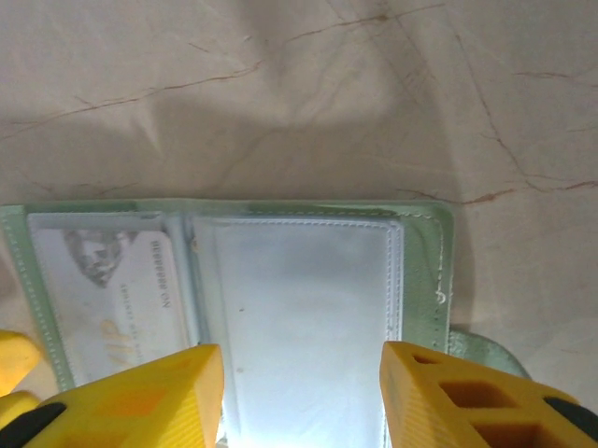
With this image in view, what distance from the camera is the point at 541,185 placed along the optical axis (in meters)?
0.094

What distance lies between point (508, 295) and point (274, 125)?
0.084 metres

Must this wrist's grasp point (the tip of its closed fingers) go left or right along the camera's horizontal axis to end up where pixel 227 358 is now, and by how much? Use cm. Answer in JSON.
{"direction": "left", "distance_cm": 2.5}

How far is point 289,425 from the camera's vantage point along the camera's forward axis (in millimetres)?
130

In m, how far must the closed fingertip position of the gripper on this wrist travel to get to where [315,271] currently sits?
0.028

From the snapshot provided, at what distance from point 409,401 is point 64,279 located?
0.128 metres

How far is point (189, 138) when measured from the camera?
0.117m

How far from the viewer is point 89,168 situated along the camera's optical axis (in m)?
0.132

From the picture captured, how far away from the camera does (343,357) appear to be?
0.381 ft

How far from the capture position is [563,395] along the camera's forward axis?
64 millimetres

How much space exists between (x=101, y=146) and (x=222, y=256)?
0.195 ft

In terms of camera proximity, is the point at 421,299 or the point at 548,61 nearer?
the point at 548,61

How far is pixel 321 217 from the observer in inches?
4.11

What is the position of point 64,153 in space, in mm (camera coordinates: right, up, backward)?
(-84, 26, -133)

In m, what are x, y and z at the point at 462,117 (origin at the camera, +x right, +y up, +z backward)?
(0.043, 0.028, -0.094)

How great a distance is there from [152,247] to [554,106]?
0.120 m

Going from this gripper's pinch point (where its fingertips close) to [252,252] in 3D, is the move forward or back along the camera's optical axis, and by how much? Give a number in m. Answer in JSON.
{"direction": "forward", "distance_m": 0.020}

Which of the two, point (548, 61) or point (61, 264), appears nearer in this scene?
point (548, 61)

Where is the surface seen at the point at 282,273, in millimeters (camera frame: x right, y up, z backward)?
(-4, -15, -113)

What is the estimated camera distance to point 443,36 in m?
0.090

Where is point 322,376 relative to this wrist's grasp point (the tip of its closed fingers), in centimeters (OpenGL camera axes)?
(0.8, -1.5, -2.7)

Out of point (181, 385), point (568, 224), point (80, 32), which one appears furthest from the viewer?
point (80, 32)

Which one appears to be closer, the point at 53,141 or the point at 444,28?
the point at 444,28

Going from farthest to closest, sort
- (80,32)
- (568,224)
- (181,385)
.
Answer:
1. (80,32)
2. (568,224)
3. (181,385)

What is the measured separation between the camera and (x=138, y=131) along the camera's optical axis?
12.1 centimetres

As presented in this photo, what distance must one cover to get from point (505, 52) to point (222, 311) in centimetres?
10.8

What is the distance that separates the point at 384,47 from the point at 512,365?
3.89 inches
